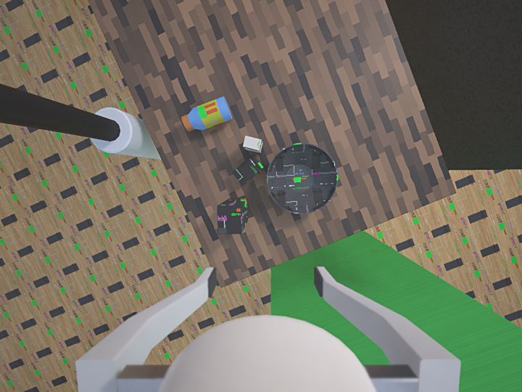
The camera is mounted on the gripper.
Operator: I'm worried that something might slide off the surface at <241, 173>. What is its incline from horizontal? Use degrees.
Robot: around 0°
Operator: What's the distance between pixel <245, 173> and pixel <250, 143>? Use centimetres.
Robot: around 7 cm
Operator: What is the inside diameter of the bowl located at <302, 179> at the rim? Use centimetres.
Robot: around 13 cm
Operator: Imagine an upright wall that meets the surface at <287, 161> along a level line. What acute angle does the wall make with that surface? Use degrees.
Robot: around 48°
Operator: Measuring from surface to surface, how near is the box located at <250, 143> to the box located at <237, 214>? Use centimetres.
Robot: around 10 cm
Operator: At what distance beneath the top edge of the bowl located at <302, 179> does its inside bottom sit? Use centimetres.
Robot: around 4 cm
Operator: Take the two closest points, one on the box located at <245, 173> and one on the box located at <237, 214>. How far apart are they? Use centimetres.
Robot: around 3 cm
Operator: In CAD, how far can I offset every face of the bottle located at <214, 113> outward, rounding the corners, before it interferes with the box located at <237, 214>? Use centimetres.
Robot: around 14 cm
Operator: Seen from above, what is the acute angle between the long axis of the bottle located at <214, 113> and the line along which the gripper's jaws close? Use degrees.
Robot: around 19°
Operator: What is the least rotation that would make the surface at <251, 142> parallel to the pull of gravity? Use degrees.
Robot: around 90°
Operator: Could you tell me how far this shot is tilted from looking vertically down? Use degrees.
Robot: around 6°
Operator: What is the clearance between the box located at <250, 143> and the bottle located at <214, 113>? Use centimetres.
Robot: around 5 cm
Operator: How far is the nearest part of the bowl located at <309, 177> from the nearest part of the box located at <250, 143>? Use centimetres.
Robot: around 3 cm
